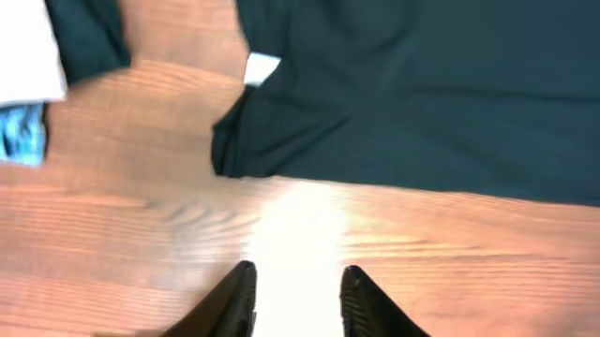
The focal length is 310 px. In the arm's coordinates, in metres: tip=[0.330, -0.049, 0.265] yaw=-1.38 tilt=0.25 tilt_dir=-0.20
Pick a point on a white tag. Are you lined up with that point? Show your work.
White tag: at (261, 68)
Where the gripper would land: (277, 147)
Error right in the image ≈ -0.019 m
Error up in the image ≈ 0.088 m
Image right, in the arm's axes = (cos(yaw), sin(yaw)) = (cos(-1.38), sin(-1.38)) = (0.190, -0.982)
Image up, in the arm's axes = (-sin(yaw), cos(yaw)) = (0.982, 0.190)
Move = error right * image right + error up * image up = -0.019 * (0.190, -0.982) + 0.088 * (0.982, 0.190) = (0.083, 0.035) m
New position = tip + move = (0.330, -0.049) + (0.083, 0.035) = (0.413, -0.014) m
Distance to move = sqrt(0.083^2 + 0.035^2) = 0.090 m
Lined up (within 0.02 m)? 0.090 >= 0.02, so no
